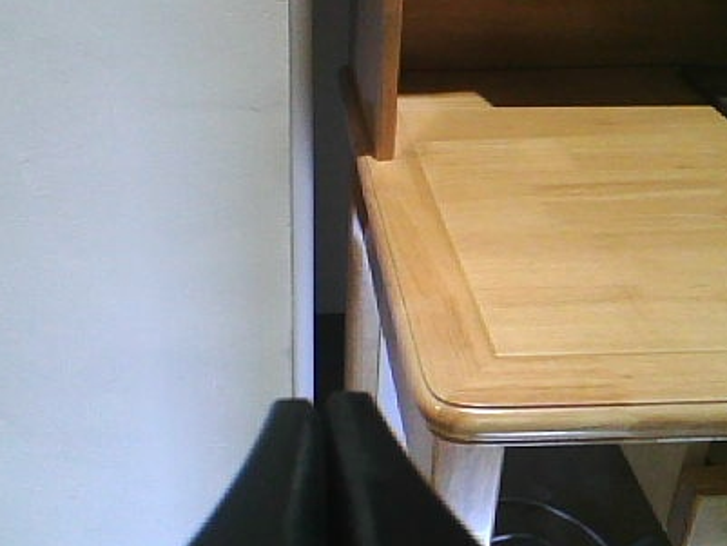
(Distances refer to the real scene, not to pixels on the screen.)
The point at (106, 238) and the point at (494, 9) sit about 0.430 meters from each other.
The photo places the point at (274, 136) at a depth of 0.677 meters.
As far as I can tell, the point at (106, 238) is 0.710 meters from the camera.
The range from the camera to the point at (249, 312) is 0.758 meters.
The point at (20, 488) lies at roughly 0.828 meters from the camera.
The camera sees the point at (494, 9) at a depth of 0.864 meters.
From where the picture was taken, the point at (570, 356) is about 0.482 meters away.
